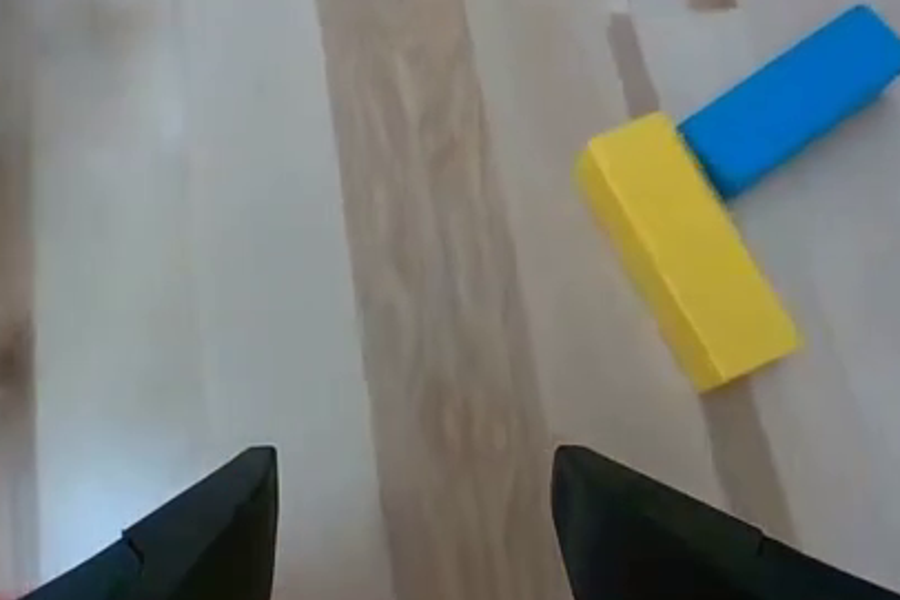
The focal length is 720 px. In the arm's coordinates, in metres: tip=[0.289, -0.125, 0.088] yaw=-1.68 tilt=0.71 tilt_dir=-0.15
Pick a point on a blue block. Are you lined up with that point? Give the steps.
Blue block: at (834, 74)
Where the gripper would land if lowered straight down: (374, 544)
Offset right in the picture ≈ 0.132 m
Offset up in the picture ≈ 0.129 m
Picture right, in the arm's axes = (cos(yaw), sin(yaw)) = (cos(-1.68), sin(-1.68)) = (-0.109, -0.994)
Picture up, in the arm's axes = (-sin(yaw), cos(yaw)) = (0.994, -0.109)
Move = offset right × picture right + offset up × picture up = 0.132 × (-0.109, -0.994) + 0.129 × (0.994, -0.109) = (0.114, -0.145) m
Target = tip + move = (0.289, -0.125) + (0.114, -0.145) = (0.403, -0.270) m
Length of the move = √(0.114² + (-0.145)²) = 0.184 m
Lined up (within 0.02 m)? 0.184 ≥ 0.02, so no
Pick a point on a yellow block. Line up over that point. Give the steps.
Yellow block: at (725, 324)
Where the gripper would land if lowered straight down: (374, 544)
Offset right in the picture ≈ 0.090 m
Offset up in the picture ≈ 0.054 m
Picture right, in the arm's axes = (cos(yaw), sin(yaw)) = (cos(-1.68), sin(-1.68)) = (-0.109, -0.994)
Picture up, in the arm's axes = (-sin(yaw), cos(yaw)) = (0.994, -0.109)
Move = offset right × picture right + offset up × picture up = 0.090 × (-0.109, -0.994) + 0.054 × (0.994, -0.109) = (0.044, -0.095) m
Target = tip + move = (0.289, -0.125) + (0.044, -0.095) = (0.333, -0.220) m
Length of the move = √(0.044² + (-0.095)²) = 0.105 m
Lined up already (within 0.02 m)? 0.105 ≥ 0.02, so no
